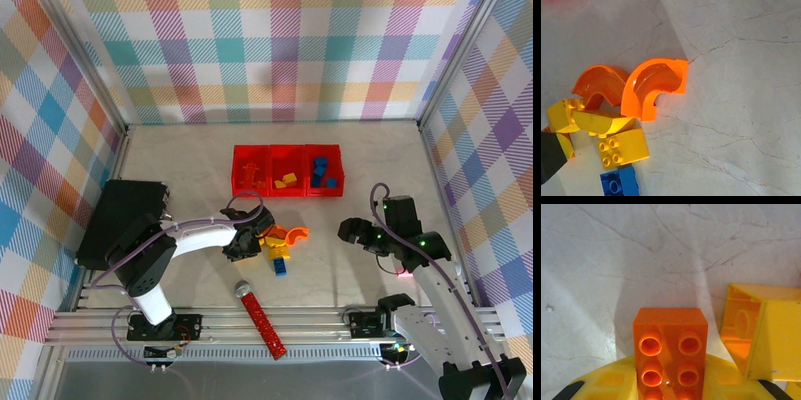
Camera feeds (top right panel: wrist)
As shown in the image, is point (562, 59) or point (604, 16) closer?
point (604, 16)

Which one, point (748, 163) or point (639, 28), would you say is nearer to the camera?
point (748, 163)

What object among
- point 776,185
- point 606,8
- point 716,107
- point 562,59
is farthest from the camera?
point 562,59

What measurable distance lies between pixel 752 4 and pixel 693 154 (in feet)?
0.46

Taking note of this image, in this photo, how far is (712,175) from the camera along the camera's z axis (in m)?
0.26

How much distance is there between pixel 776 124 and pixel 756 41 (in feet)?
0.23

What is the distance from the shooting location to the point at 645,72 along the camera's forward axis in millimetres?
289

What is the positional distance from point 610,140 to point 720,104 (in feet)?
0.41

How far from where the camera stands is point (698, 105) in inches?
10.54

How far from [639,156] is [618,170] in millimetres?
26

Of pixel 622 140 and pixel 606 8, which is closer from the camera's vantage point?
pixel 622 140

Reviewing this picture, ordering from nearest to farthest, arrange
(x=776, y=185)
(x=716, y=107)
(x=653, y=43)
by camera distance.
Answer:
(x=776, y=185) → (x=716, y=107) → (x=653, y=43)

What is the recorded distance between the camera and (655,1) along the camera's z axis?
0.979 feet

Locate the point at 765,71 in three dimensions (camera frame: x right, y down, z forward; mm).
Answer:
(76, -21, 229)

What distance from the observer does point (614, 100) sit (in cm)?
31.9

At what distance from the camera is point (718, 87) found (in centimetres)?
25.5

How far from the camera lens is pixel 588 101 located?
0.34m

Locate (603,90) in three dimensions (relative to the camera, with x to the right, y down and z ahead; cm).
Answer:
(-7.3, -0.7, 32.9)

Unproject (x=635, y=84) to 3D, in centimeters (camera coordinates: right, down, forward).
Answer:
(-3.5, -1.3, 29.8)

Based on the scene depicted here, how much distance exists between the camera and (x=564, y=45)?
0.39 m

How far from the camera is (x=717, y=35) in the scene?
256 mm

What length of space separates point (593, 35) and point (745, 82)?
201 millimetres

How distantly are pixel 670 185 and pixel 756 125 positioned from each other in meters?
0.11
